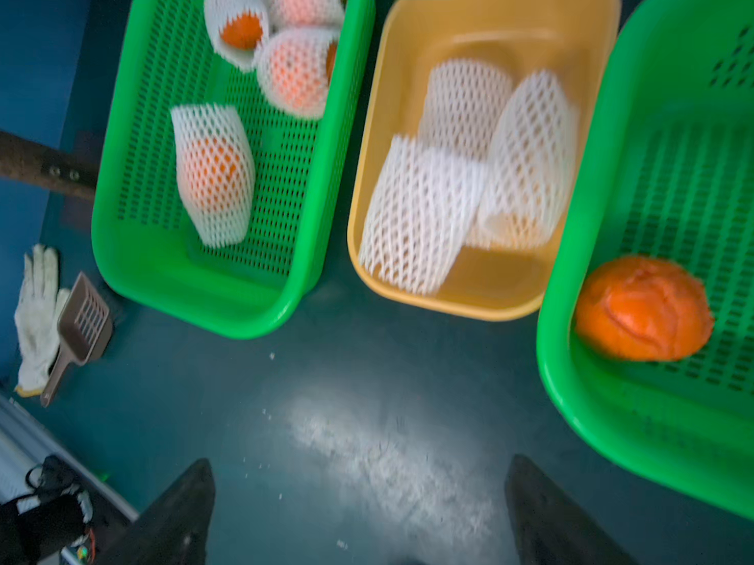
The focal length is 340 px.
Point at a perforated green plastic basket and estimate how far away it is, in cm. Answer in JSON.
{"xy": [234, 289], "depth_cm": 36.1}
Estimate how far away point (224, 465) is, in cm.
40.8
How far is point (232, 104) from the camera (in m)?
0.420
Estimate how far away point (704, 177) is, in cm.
24.8
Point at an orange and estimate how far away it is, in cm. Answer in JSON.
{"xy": [642, 317], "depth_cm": 20.4}
